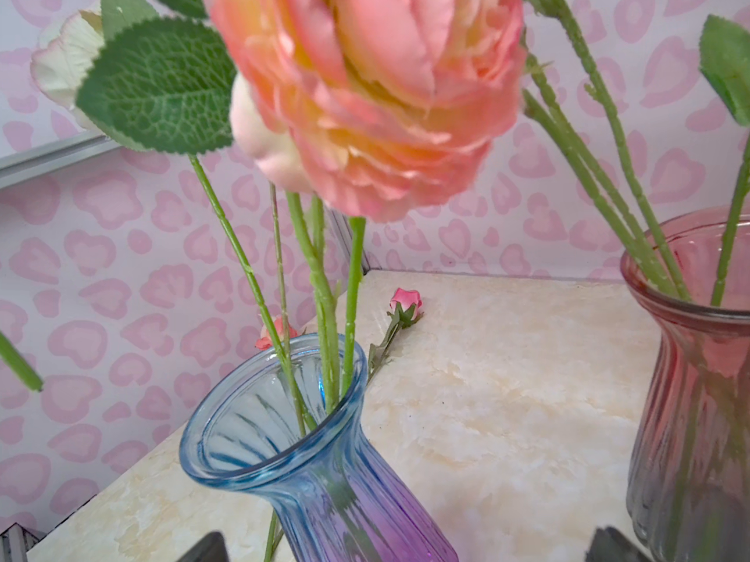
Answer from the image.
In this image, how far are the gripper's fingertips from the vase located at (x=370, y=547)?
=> Close to 14.6cm.
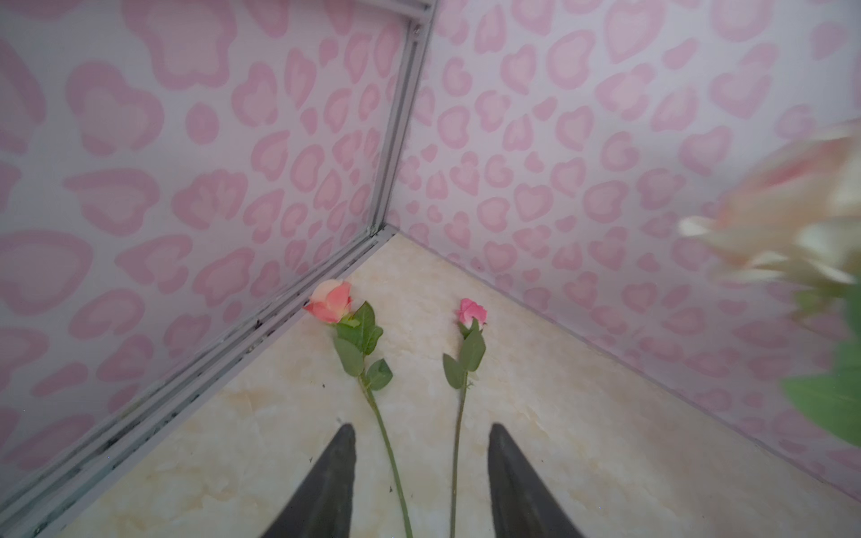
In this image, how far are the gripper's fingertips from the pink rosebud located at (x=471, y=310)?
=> Close to 44.5cm.
